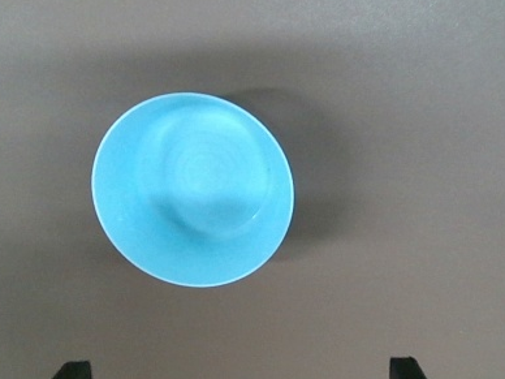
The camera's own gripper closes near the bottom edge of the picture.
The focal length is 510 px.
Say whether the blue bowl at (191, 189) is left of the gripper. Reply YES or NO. YES
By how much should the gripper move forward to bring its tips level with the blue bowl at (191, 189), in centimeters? 18.2 centimeters
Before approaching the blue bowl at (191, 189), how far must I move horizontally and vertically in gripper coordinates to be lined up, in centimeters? 4.3 centimeters to the left, 3.6 centimeters up
